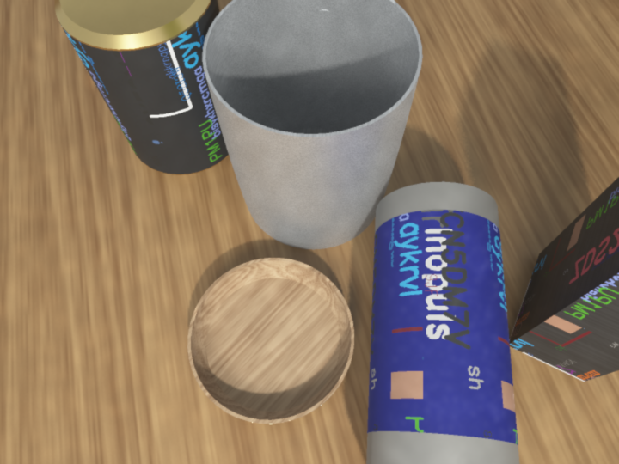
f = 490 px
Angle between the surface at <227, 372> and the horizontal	0°
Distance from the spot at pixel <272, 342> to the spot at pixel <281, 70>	5.9 in
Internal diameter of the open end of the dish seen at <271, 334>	3.2 in
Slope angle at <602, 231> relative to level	90°
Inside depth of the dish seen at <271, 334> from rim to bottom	0.5 in
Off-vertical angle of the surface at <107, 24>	90°
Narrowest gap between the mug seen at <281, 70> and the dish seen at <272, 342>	0.5 in
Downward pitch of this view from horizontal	64°
